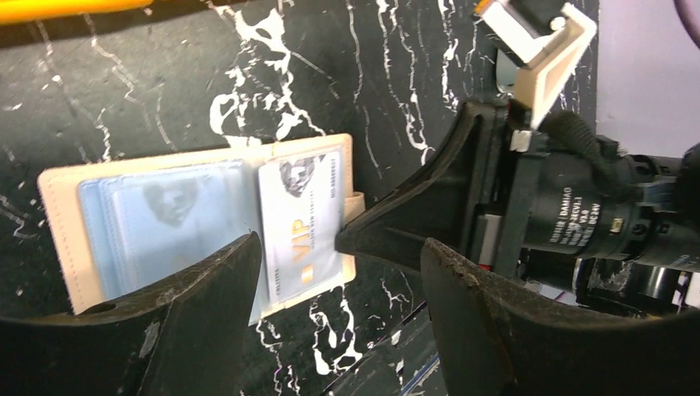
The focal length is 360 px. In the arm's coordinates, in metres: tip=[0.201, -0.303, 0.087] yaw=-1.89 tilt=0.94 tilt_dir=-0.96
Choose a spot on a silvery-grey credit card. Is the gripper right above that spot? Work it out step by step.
Silvery-grey credit card: pixel (302, 194)
Spot straight below the gripper: (265, 218)
Error right in the picture ≈ 0.023 m
Error up in the picture ≈ 0.012 m
Picture right, in the arm's axes = (cos(yaw), sin(yaw)) = (cos(-1.89), sin(-1.89)) = (-0.314, -0.949)
Picture up, in the arm's axes = (-sin(yaw), cos(yaw)) = (0.949, -0.314)
Move = error right × picture right + error up × picture up = 0.023 × (-0.314, -0.949) + 0.012 × (0.949, -0.314) = (0.004, -0.026) m
New position = tip + move = (0.201, -0.303) + (0.004, -0.026) = (0.205, -0.329) m
Length of the move = √(0.004² + (-0.026)²) = 0.026 m
Lined up (within 0.02 m)? 0.026 ≥ 0.02, so no
